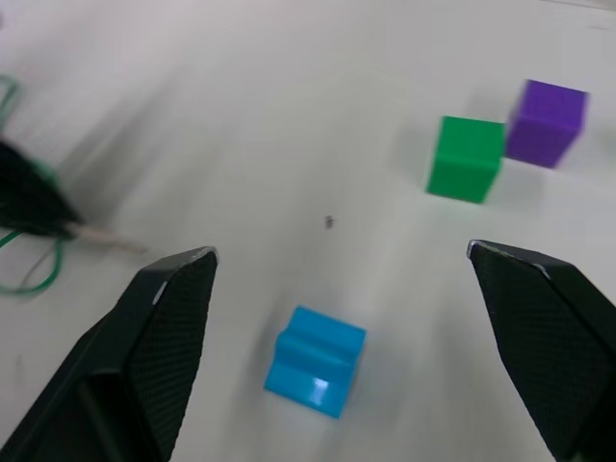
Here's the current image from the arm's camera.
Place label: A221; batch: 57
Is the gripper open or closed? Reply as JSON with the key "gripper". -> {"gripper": "open"}
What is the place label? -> A221
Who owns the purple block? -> Can't tell from the photo.
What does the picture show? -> A few small coloured blocks sit on a pale surface between two black gripper fingers, with a blurry dark object and a green cord or wire at the left.
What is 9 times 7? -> 9 times 7 is 63.
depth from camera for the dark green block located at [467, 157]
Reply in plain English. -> The dark green block located at [467, 157] lies at roughly 172 mm from the camera.
